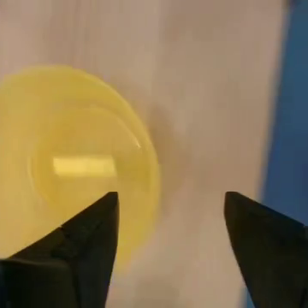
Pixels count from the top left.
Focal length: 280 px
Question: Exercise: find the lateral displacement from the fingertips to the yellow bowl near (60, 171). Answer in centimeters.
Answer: 7 cm to the left.

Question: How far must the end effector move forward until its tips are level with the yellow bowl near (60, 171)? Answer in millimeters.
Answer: About 89 mm.

